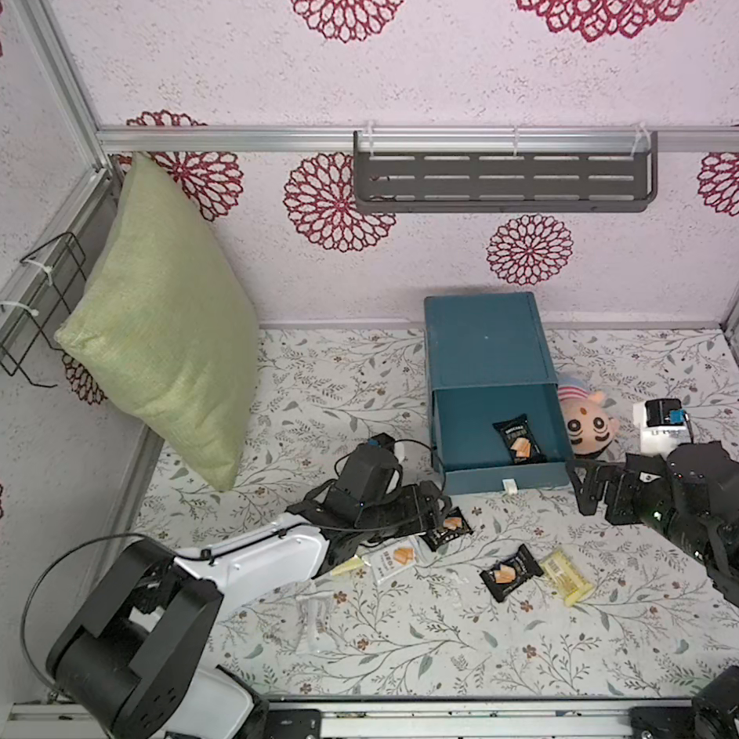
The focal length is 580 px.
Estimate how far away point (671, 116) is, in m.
0.95
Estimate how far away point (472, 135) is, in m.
0.93
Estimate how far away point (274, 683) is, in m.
0.81
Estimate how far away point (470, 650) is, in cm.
83.2
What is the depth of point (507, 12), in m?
0.83
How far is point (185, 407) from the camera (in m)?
0.87
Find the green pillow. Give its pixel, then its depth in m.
(182, 360), 0.858 m
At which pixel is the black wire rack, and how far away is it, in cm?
(26, 333), 77.0 cm
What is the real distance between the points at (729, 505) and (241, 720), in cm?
55.3
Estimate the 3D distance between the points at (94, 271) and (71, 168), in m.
0.24
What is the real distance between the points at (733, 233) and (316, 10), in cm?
84.2
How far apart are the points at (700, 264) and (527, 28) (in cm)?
59.1
